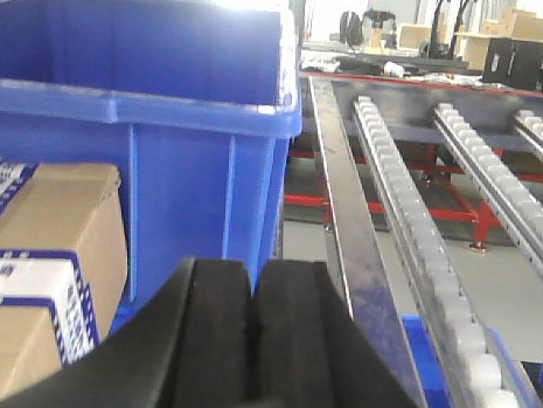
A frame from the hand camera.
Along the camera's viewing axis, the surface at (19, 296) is 11.3 inches out.
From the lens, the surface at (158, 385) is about 2.9 inches away.
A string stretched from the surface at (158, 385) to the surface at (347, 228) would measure 18.8 inches.
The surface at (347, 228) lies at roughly 21.4 inches from the camera.
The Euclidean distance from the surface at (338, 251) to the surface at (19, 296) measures 11.4 inches.
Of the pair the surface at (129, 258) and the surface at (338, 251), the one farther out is the surface at (338, 251).
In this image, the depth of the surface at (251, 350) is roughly 3.6 inches.
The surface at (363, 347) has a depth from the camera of 3.7 inches.
